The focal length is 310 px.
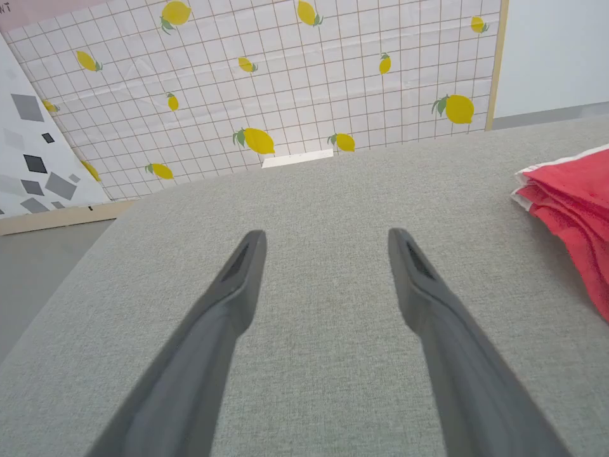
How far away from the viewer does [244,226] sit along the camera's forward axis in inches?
13.11

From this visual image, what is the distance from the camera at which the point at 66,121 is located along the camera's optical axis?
0.915m

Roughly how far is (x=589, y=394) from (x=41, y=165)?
1.363 metres

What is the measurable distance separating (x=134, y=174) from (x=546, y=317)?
112.4cm

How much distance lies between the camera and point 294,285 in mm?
255

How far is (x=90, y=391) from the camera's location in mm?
228

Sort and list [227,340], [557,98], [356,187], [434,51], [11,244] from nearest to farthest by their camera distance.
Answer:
[227,340] < [356,187] < [434,51] < [557,98] < [11,244]

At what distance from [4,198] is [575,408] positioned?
1576mm

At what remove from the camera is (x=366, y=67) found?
0.787 m

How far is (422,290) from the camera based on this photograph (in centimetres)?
8.1

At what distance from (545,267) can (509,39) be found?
100.0 cm

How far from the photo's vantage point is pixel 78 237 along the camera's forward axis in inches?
44.66

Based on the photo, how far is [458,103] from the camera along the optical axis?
2.740 ft

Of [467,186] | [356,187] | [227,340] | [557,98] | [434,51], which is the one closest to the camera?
[227,340]

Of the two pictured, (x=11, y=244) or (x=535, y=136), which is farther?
(x=11, y=244)

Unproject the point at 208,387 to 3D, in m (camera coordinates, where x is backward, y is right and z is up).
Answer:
(-0.064, -0.019, -0.032)

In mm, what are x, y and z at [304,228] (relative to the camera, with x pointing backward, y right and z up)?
(-306, 0, 0)

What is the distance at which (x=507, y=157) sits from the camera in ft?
1.098

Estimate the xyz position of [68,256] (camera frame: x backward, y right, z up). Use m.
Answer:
(-1.051, -0.788, -0.094)

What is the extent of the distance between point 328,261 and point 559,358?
0.539 feet

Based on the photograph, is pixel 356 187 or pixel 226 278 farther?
pixel 356 187

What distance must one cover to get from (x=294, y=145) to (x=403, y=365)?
2.704 feet

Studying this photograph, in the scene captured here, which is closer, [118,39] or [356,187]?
[356,187]
